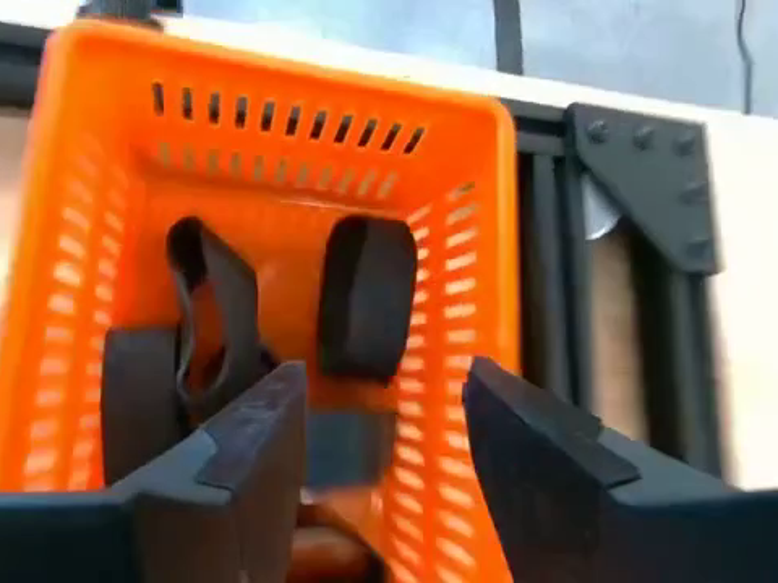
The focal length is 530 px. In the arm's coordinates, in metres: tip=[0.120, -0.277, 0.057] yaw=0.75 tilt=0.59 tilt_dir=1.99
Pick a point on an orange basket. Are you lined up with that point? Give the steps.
Orange basket: pixel (265, 144)
Spot straight below the gripper: (339, 385)
Error right in the picture ≈ -0.026 m
Error up in the picture ≈ 0.068 m
Picture right, in the arm's axes = (cos(yaw), sin(yaw)) = (cos(0.75), sin(0.75)) = (0.732, 0.682)
Picture up, in the arm's axes = (-sin(yaw), cos(yaw)) = (-0.682, 0.732)
Move = error right × picture right + error up × picture up = -0.026 × (0.732, 0.682) + 0.068 × (-0.682, 0.732) = (-0.065, 0.032) m
Target = tip + move = (0.120, -0.277) + (-0.065, 0.032) = (0.055, -0.245) m
Length of the move = √((-0.065)² + 0.032²) = 0.072 m
Lined up (within 0.02 m)? 0.072 ≥ 0.02, so no
